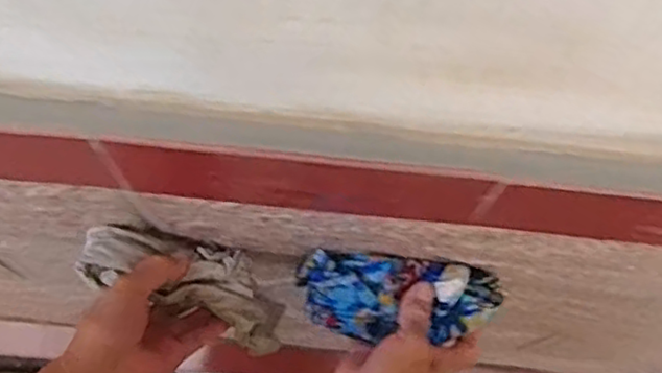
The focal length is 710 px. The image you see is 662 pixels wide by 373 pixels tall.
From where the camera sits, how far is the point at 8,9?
0.927ft

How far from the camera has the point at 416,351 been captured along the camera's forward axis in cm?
45.7

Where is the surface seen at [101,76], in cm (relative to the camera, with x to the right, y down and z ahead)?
(-10.3, -4.8, 32.4)

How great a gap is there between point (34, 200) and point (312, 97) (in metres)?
0.250

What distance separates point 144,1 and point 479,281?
0.346 meters

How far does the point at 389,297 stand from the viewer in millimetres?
501

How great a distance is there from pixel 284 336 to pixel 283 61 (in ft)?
2.339

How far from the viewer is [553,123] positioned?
1.043 ft

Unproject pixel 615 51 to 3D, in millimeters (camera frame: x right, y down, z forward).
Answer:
(105, -49, 264)

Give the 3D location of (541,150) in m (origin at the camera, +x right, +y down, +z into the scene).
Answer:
(0.100, -0.016, 0.336)

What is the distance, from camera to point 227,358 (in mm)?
1615

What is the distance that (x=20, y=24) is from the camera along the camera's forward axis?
0.292m

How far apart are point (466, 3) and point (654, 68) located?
0.265 feet

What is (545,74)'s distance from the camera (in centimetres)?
28.2

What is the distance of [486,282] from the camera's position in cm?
52.7

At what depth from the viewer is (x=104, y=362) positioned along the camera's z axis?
443mm
